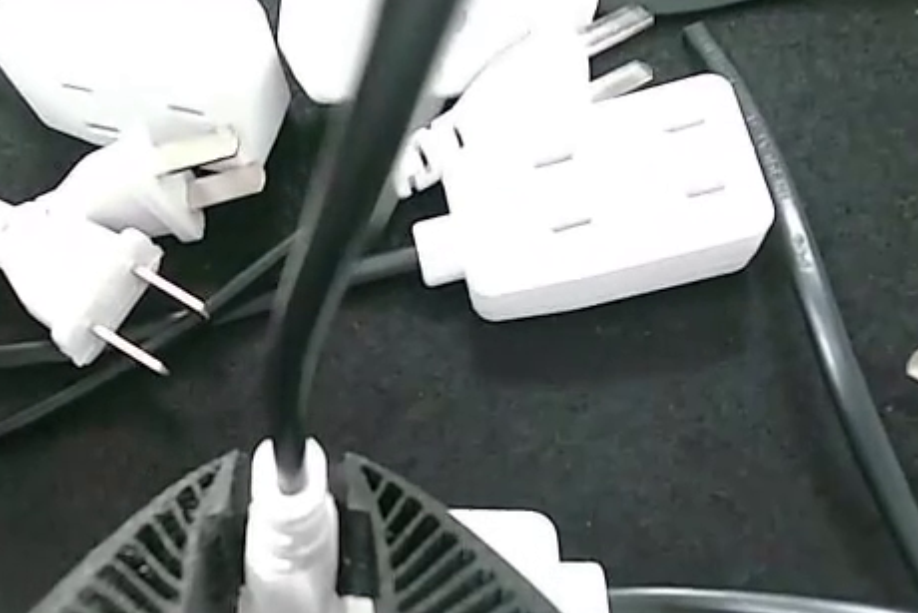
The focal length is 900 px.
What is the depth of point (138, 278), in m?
0.161
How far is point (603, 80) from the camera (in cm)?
16.4
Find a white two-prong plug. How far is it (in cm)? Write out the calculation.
Pixel: (78, 274)
Opposite edges: (27, 308), (105, 229)
Span in the image = sqrt((105 - 27)^2 + (308 - 229)^2) = 111 px
True span: about 1.9 cm
Distance from the camera = focal length * true span / span in the image = 900 * 1.9 / 111 = 15.4 cm
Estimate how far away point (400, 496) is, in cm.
12.4
